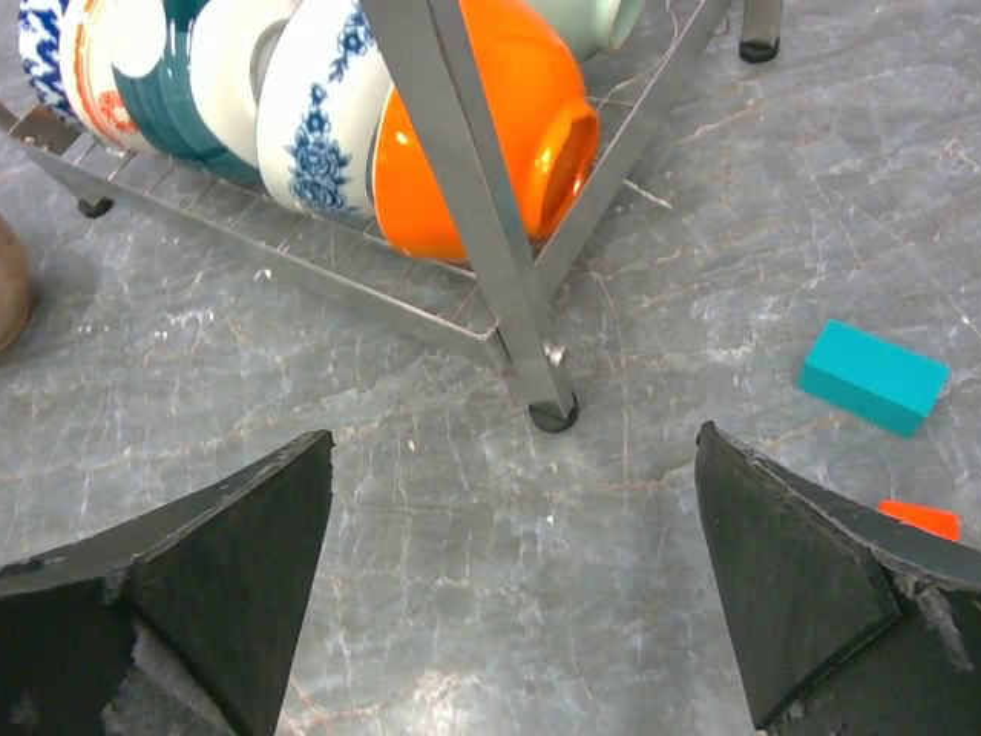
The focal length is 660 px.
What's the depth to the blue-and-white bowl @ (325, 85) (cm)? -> About 26.6 centimeters.
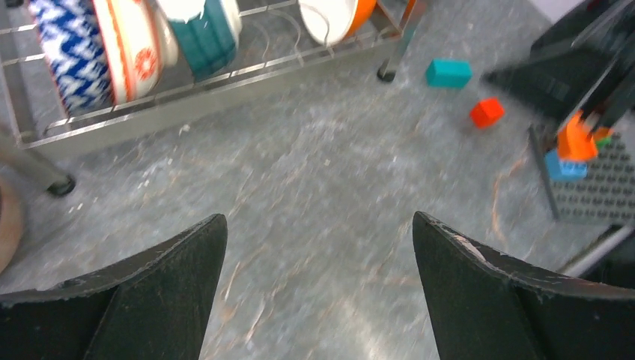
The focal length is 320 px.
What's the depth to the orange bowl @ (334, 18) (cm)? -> About 34.7 centimeters.
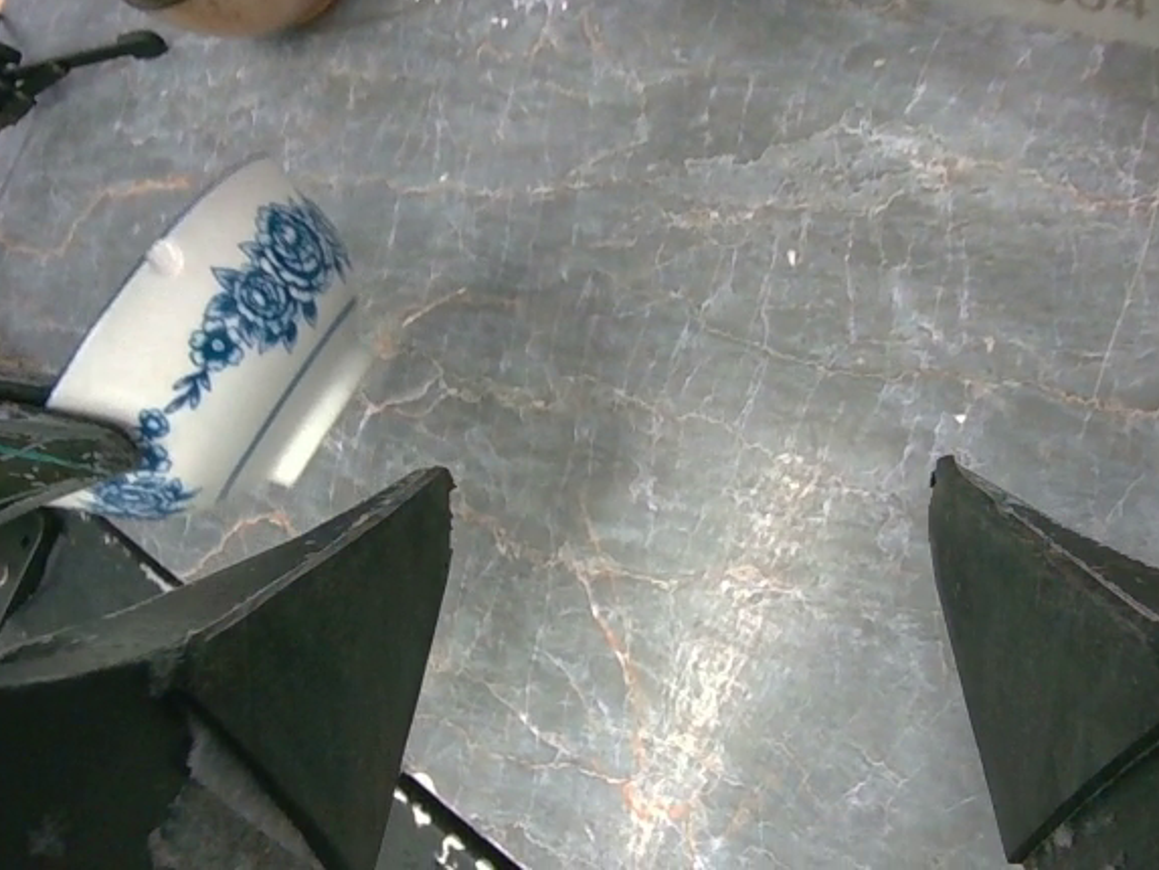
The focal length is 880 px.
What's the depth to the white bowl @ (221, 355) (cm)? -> About 21.8 centimeters.
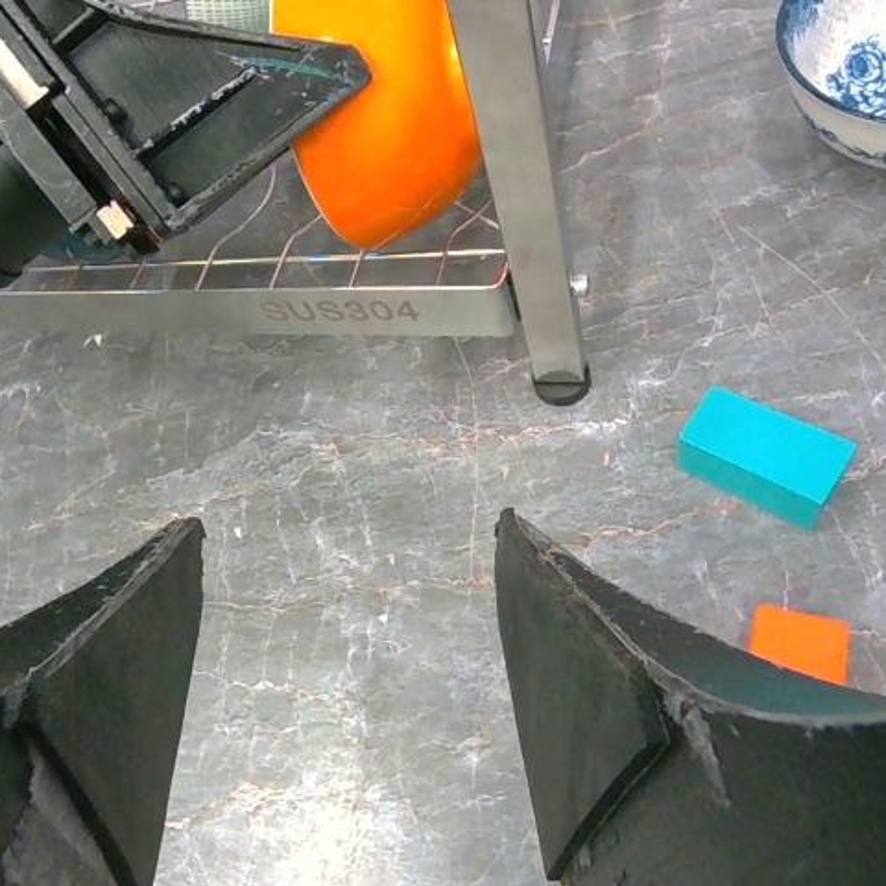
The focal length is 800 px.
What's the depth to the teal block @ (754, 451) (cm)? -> About 26.8 centimeters.
